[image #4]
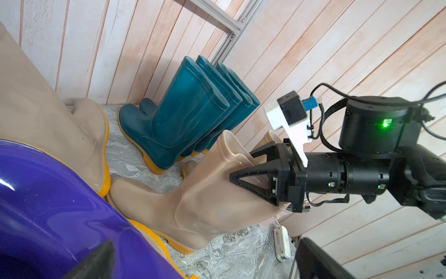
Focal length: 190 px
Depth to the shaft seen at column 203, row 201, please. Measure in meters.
0.308 m.

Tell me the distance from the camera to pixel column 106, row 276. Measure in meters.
0.081 m.

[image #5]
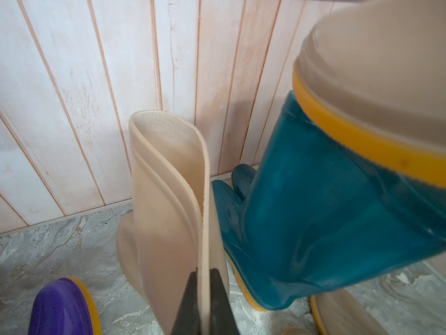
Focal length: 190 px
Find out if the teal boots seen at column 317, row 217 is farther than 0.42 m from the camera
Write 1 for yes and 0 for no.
0

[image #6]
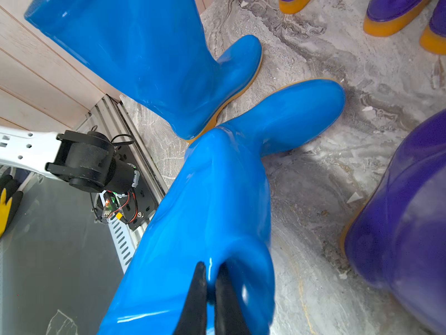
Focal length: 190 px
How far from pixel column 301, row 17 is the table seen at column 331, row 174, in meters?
0.322 m.

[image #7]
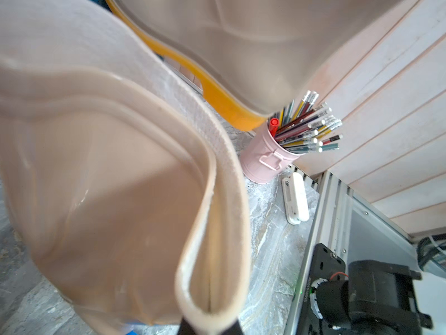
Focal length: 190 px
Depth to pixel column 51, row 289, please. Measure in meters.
0.211 m.

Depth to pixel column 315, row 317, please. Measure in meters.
0.329 m.

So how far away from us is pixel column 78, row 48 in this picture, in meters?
0.062 m.

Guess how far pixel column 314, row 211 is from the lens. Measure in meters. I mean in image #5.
0.185 m.

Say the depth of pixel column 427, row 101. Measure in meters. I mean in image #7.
0.380 m.

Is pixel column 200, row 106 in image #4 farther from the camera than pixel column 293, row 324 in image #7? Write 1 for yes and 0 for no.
1

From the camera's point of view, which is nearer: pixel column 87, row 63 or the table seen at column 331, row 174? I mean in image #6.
Pixel column 87, row 63.

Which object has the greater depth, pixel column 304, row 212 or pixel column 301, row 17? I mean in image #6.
Pixel column 301, row 17.

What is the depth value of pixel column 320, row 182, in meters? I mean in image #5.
0.177 m.

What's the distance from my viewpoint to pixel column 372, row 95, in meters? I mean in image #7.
0.410 m.

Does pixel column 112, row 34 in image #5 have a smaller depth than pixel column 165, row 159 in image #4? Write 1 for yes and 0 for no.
1

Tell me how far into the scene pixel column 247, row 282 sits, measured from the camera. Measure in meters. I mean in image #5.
0.280 m.

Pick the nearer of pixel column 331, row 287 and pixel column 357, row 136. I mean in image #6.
Pixel column 331, row 287.

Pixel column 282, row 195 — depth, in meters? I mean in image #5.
0.211 m.

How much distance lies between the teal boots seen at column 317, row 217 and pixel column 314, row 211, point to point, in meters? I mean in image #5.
0.006 m.

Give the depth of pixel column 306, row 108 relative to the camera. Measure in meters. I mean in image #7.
0.365 m.

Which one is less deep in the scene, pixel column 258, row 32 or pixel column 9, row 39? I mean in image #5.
Pixel column 9, row 39.

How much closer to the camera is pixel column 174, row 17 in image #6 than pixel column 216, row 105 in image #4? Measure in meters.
0.195 m.

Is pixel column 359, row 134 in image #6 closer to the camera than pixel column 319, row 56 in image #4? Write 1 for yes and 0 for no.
1

